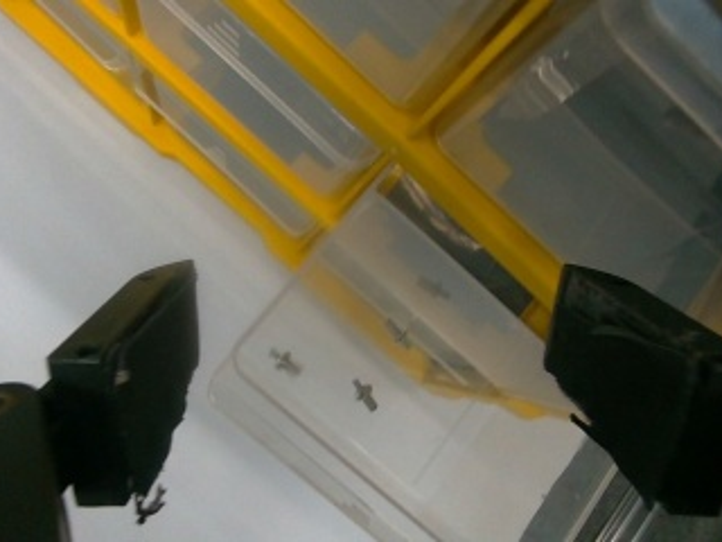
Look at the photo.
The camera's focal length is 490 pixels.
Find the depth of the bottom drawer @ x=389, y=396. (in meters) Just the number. 0.345
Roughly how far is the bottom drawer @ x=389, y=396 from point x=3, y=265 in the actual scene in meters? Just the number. 0.267
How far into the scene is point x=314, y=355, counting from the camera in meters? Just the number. 0.339
